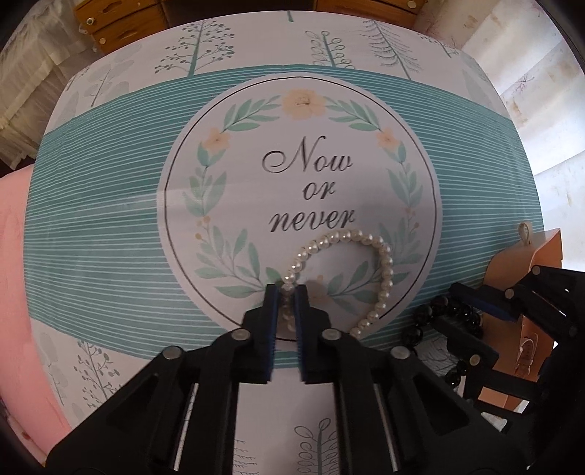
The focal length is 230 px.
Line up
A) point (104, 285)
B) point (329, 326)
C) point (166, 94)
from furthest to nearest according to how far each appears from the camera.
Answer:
point (166, 94) → point (104, 285) → point (329, 326)

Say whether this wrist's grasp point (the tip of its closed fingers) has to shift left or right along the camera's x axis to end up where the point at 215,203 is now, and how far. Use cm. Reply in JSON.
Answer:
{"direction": "left", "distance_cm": 4.5}

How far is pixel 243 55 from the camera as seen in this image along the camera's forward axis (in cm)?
15.8

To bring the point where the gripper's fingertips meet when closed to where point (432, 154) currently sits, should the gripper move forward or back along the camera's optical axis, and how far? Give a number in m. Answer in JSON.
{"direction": "forward", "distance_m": 0.019}

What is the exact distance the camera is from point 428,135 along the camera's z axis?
0.15 meters

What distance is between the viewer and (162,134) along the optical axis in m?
0.14

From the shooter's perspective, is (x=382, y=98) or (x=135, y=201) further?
(x=382, y=98)

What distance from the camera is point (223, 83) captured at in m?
0.15

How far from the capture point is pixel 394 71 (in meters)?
0.16

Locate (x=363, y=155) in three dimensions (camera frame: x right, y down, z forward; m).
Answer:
(0.054, -0.053, 0.145)

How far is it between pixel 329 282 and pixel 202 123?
14.3 cm

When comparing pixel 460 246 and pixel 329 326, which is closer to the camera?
pixel 329 326

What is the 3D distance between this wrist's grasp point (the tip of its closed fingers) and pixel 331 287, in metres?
0.03

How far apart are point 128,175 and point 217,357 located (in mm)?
148

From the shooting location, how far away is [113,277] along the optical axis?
12.6cm

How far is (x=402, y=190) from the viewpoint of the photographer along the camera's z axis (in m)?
0.14

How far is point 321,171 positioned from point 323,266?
0.198ft

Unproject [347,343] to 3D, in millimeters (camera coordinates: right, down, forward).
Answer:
(23, 42, 73)

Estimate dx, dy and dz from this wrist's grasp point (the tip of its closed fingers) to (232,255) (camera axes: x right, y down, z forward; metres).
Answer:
(-0.032, -0.020, 0.002)

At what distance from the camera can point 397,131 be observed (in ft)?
0.49

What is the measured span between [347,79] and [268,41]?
89 millimetres

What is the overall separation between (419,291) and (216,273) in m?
0.14

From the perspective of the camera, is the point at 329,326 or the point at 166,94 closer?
the point at 329,326

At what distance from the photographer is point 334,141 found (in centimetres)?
14.6

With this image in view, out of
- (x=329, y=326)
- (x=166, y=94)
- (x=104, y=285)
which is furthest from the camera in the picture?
(x=166, y=94)

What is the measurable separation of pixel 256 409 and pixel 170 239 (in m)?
0.13

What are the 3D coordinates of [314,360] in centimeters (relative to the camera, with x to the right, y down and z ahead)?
(1.0, 4.7, 7.1)
